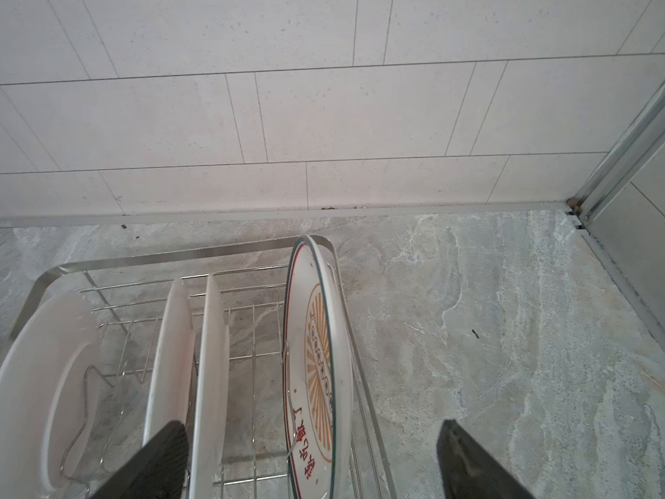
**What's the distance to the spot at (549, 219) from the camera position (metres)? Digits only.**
0.511

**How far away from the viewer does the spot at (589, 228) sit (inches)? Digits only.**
21.1

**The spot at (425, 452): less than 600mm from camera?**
Yes

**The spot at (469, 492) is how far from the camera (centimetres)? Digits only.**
7.3

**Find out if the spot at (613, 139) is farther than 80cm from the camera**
No

